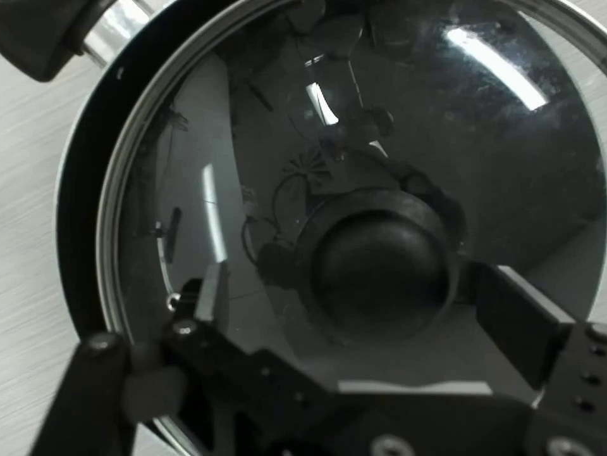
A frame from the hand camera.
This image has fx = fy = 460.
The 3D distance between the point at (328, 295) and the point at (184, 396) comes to 2.3 inches.
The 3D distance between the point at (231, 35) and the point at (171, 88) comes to 1.3 inches.
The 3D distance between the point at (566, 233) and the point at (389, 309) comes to 3.8 inches.
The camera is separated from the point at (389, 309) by 6.0 inches.
